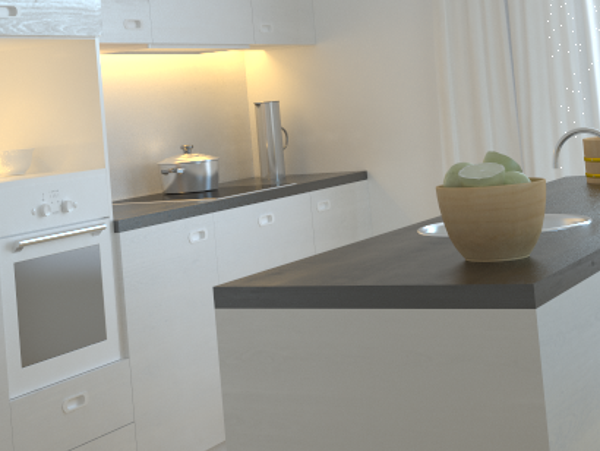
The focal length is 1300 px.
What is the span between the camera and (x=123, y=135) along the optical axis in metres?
5.28

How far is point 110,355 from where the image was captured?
4199 millimetres

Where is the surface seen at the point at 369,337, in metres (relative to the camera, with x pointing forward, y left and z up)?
(2.28, -0.12, -0.19)

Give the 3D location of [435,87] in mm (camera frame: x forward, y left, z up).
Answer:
(5791, -604, 617)

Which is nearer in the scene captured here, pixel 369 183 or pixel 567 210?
pixel 567 210

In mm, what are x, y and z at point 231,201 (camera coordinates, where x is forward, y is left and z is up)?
(4879, 255, 91)

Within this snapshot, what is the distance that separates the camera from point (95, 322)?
413 cm

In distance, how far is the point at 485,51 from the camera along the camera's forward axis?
560 centimetres

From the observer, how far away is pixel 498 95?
220 inches

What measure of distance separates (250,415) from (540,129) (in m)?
3.36

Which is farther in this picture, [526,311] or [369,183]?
[369,183]

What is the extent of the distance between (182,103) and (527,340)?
372cm

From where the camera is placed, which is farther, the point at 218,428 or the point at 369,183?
the point at 369,183

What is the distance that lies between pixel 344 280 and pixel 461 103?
11.3 feet

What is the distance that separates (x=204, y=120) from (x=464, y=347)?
378 centimetres

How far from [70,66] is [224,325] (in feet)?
6.67

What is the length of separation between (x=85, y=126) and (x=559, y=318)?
2311 millimetres

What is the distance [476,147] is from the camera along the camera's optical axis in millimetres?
5669

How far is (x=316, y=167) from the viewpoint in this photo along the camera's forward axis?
6102 millimetres

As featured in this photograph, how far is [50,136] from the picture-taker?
169 inches

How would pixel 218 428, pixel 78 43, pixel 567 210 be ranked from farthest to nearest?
pixel 218 428 → pixel 78 43 → pixel 567 210

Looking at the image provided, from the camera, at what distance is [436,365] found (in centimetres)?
223

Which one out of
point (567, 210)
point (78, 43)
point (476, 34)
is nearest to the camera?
point (567, 210)
